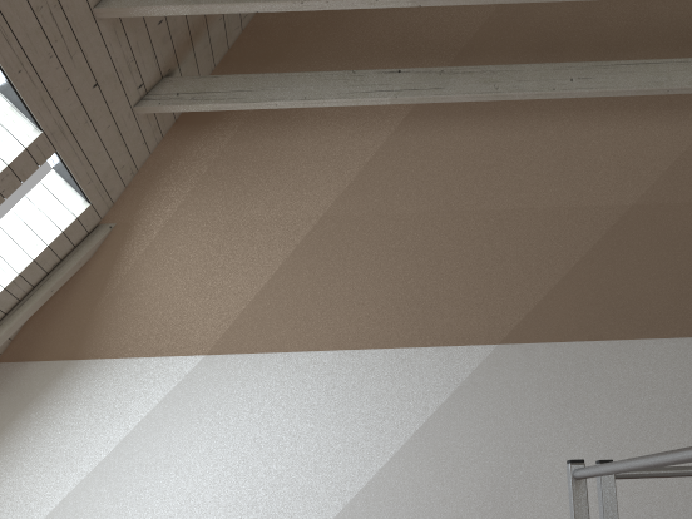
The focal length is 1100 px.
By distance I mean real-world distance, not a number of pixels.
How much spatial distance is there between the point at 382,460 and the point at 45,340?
122 centimetres

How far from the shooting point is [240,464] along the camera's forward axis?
3.68m

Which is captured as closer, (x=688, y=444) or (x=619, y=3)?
(x=619, y=3)

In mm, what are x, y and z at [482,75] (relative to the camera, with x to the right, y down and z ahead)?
(380, -512, 3153)

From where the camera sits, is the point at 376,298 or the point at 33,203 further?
the point at 376,298

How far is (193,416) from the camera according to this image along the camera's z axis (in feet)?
12.2

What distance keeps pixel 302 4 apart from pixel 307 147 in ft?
3.21

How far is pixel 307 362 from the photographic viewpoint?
12.4 feet

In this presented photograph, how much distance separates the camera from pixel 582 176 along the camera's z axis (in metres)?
3.59

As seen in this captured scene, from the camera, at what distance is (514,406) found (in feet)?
12.3

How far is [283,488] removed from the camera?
3668 mm

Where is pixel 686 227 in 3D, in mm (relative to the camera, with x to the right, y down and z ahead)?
(1113, -101, 3682)

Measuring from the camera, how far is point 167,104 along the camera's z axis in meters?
3.10

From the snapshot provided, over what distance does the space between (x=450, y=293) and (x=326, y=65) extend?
2.88ft

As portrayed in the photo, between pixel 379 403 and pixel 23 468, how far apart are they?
4.03ft

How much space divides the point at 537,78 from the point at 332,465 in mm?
1438

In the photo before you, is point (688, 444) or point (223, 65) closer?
point (223, 65)

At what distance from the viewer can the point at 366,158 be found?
3.52 meters

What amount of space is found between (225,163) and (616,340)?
1474 millimetres

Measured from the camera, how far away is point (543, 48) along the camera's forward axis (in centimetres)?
342

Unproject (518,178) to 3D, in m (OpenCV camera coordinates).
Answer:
(0.55, -0.26, 3.58)
